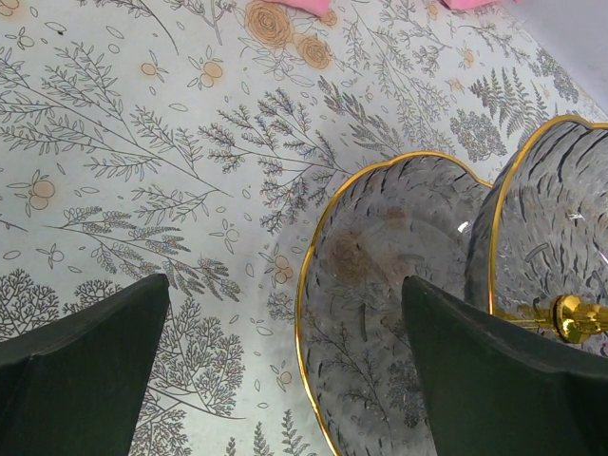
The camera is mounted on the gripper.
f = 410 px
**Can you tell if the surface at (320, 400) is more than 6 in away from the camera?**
yes

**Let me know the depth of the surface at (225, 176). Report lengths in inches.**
Looks like 10.3 in.

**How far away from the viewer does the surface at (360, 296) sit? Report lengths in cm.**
I'd say 28.8 cm.

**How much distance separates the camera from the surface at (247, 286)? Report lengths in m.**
It's roughly 0.252 m from the lens.

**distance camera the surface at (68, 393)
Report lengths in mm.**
Depth: 82 mm.

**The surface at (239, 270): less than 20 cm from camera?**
no

